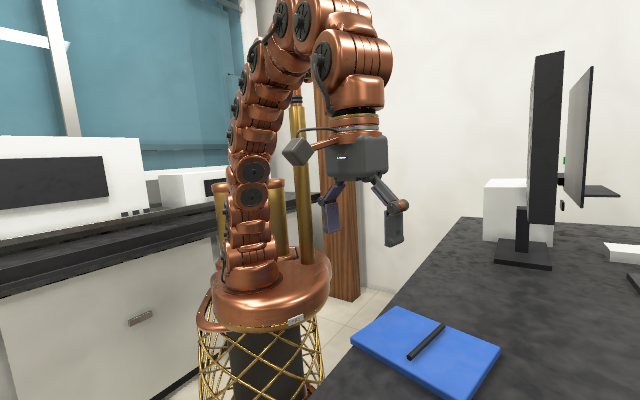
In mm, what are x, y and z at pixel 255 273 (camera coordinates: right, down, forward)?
(-178, 203, 773)

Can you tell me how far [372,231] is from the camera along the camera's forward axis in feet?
7.95

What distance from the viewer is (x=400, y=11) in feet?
6.61

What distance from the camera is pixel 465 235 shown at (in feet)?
4.38

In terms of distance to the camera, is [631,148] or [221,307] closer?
[221,307]

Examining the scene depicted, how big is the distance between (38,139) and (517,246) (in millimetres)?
1906

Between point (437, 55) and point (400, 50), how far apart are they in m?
0.28

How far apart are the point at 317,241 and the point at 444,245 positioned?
66.67 inches

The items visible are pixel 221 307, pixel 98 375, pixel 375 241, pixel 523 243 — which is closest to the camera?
pixel 221 307

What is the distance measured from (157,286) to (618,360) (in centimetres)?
162.4

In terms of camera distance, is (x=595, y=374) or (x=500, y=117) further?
(x=500, y=117)

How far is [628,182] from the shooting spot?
1.50m

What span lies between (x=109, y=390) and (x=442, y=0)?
9.335 feet

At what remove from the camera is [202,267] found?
159.1cm

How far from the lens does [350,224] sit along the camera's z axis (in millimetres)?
2230

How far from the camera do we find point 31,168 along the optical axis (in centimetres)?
110.8

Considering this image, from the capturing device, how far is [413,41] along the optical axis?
199.7 cm

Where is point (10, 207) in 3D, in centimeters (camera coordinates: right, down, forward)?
(-117.6, 2.9, 106.6)

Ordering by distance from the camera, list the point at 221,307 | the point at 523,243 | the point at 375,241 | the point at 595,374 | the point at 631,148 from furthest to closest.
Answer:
the point at 375,241 > the point at 631,148 > the point at 523,243 > the point at 221,307 > the point at 595,374

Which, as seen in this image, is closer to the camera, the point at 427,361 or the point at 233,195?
the point at 427,361

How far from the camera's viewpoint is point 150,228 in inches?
54.67

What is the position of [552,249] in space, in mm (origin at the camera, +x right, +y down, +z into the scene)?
(901, 192, 1087)

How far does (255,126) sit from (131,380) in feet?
4.67
